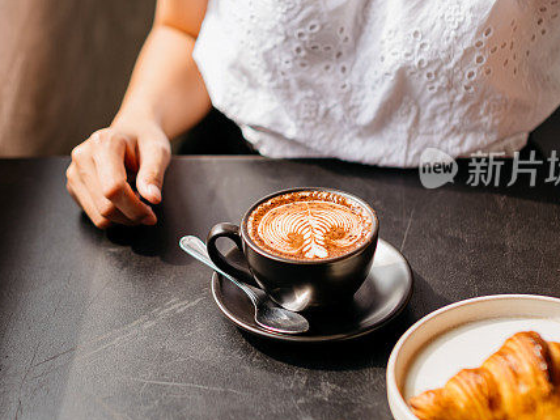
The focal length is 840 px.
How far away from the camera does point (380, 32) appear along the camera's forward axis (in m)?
1.26

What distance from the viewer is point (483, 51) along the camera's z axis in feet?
4.05

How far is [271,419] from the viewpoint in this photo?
31.6 inches

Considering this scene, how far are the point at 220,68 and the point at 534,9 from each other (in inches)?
18.6

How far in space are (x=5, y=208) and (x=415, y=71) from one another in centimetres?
62

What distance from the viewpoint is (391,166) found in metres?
1.19

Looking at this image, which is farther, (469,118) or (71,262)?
(469,118)

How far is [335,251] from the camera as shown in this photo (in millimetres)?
880

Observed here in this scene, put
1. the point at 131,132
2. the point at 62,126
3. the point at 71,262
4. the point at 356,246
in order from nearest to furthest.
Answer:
the point at 356,246
the point at 71,262
the point at 131,132
the point at 62,126

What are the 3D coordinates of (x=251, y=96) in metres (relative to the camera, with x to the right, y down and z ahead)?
(-0.05, -0.18, 1.35)

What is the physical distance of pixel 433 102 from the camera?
1.29 m

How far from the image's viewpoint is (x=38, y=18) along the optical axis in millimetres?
1618

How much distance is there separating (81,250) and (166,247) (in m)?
0.11

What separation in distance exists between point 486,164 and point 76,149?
551 millimetres

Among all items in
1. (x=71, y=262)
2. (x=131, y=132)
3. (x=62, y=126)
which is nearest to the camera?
(x=71, y=262)

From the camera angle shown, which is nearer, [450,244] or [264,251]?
[264,251]

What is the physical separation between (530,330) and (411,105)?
0.52 metres

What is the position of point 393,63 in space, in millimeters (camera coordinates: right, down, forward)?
(163, -213, 1243)

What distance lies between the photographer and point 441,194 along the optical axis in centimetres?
111

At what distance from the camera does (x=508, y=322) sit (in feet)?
2.91

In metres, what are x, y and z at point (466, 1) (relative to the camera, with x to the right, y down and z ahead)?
(0.26, -0.29, 1.19)

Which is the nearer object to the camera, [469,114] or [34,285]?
[34,285]

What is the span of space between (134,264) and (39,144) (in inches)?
29.9
